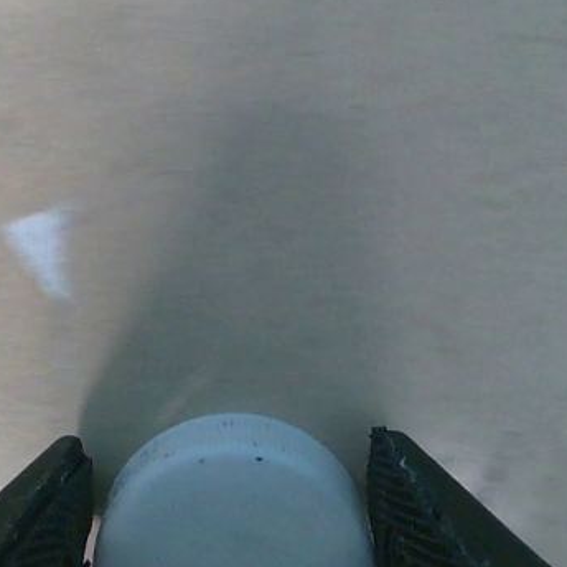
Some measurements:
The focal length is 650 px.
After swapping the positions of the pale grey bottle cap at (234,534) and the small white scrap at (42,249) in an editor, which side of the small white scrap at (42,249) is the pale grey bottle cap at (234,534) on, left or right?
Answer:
Left.
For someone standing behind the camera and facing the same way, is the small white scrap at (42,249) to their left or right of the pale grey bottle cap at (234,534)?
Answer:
Left.
